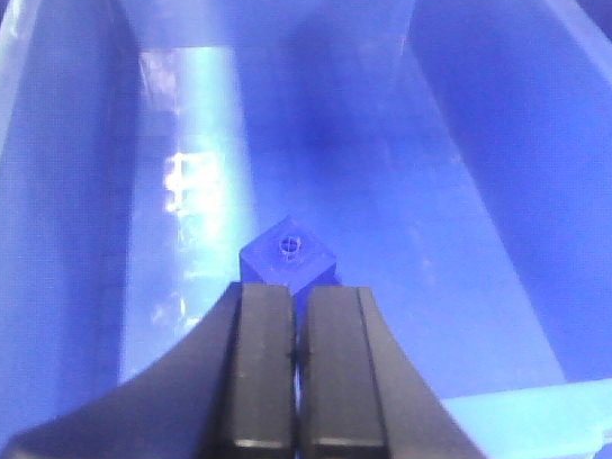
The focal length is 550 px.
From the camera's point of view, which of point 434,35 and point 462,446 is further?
point 434,35

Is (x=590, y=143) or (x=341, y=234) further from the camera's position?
(x=341, y=234)

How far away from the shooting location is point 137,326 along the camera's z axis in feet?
1.247

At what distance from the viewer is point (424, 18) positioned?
21.43 inches

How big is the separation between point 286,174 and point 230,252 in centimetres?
9.2

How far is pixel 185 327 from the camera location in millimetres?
381

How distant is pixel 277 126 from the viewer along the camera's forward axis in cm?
50.7

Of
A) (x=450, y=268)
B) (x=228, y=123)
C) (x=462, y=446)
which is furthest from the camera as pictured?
(x=228, y=123)

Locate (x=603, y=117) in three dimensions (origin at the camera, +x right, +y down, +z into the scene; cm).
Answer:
(16.8, -6.4, 32.0)

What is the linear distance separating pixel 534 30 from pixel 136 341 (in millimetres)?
337

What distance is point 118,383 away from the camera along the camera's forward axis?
357 millimetres

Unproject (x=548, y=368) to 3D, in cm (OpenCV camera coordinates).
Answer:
(15.8, 9.0, 38.1)

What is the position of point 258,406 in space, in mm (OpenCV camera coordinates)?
(-7, 27, 86)

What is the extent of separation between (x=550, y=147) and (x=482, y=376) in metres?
0.155

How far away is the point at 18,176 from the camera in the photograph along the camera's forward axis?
0.273 metres

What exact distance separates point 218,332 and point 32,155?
0.788ft

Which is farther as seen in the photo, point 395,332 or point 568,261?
point 395,332

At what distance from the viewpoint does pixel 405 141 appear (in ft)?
1.649

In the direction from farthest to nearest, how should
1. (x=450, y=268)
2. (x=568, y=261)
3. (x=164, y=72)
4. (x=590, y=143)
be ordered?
(x=164, y=72) → (x=450, y=268) → (x=568, y=261) → (x=590, y=143)

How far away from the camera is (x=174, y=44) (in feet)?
1.829

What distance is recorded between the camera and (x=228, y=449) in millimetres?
79

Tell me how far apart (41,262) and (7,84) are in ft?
0.311

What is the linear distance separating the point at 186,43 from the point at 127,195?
0.199m
